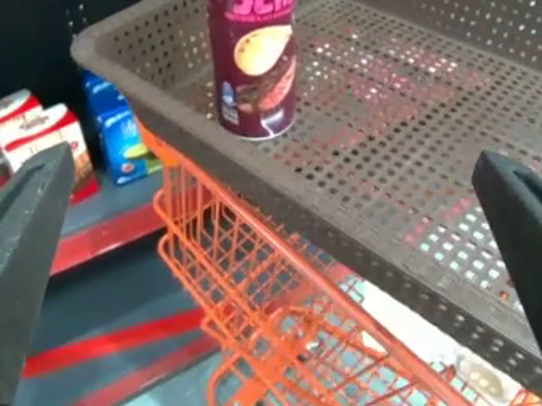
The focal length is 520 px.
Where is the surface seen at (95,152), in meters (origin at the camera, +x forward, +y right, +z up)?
(0.755, -0.260, 0.074)

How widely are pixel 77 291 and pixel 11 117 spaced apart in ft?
1.65

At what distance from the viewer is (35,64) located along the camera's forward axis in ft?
2.35

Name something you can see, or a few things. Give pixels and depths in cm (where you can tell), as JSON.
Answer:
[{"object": "grey perforated basket", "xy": [483, 115], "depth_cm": 46.6}, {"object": "orange cart", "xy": [275, 323]}]

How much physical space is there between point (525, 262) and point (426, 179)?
32.0 centimetres

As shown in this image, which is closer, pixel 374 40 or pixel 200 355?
pixel 374 40

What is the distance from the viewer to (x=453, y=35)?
1.770 feet

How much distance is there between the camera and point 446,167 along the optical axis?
42.7 cm

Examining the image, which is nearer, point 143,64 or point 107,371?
point 143,64

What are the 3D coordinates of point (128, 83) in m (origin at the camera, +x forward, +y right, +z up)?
(0.362, -0.101, 0.084)

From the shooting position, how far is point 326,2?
1.890 feet

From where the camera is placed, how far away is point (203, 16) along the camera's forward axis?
0.47 meters

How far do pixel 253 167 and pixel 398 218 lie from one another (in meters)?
0.13

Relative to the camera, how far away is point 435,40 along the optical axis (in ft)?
1.76

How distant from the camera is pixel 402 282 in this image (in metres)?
0.29

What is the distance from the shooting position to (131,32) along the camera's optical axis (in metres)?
0.43

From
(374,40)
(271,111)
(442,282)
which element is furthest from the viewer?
(374,40)

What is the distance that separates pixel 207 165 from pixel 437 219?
0.563ft
